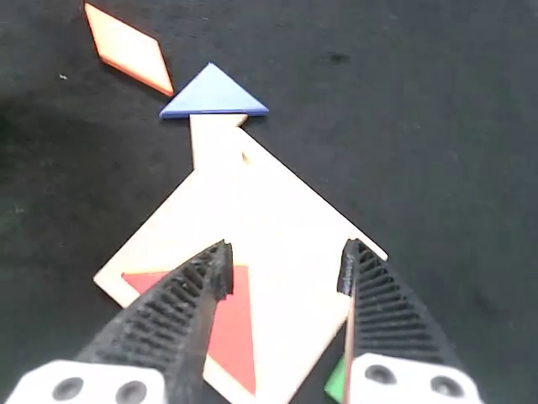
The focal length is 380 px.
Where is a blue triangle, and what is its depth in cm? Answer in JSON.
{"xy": [215, 96], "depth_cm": 24.9}
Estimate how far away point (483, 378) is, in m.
0.24
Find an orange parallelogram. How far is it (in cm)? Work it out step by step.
Location: (127, 48)
Opposite edges: (117, 69), (138, 31)
Size in the image = √((138 - 117)² + (69 - 31)²) = 43 px
True size ≈ 3.0 cm
Depth = focal length × true size / size in the image = 380 × 3.0 / 43 = 26.5 cm
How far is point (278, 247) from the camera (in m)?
0.23
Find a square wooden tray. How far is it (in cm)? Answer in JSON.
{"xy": [277, 210], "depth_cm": 24.0}
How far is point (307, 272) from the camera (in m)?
0.23
